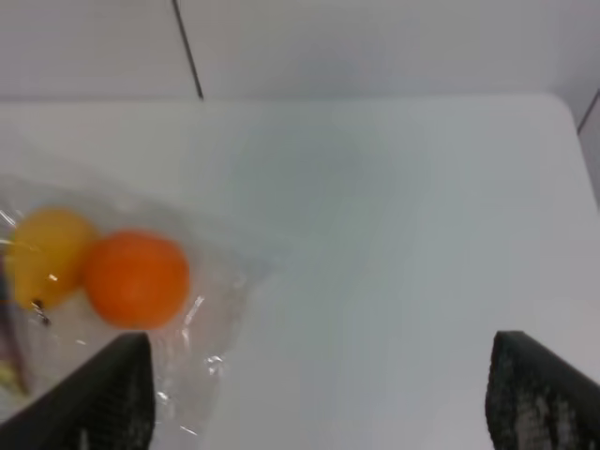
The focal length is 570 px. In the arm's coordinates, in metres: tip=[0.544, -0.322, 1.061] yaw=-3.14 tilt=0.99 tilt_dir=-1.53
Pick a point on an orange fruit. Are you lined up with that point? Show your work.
Orange fruit: pixel (136, 271)
Where the gripper would land if lowered straight down: below the picture
Offset right in the picture ≈ -0.129 m
Offset up in the picture ≈ 0.165 m
Picture right, in the arm's axes = (cos(yaw), sin(yaw)) = (cos(-3.14), sin(-3.14)) = (-1.000, -0.002)
Picture up, in the arm's axes = (-sin(yaw), cos(yaw)) = (0.002, -1.000)
Move = offset right * picture right + offset up * picture up = -0.129 * (-1.000, -0.002) + 0.165 * (0.002, -1.000) = (0.129, -0.165) m
New position = tip + move = (0.544, -0.322) + (0.129, -0.165) = (0.673, -0.487) m
Distance to move = sqrt(0.129^2 + (-0.165)^2) = 0.209 m
Lined up (within 0.02 m)? 0.209 >= 0.02, so no
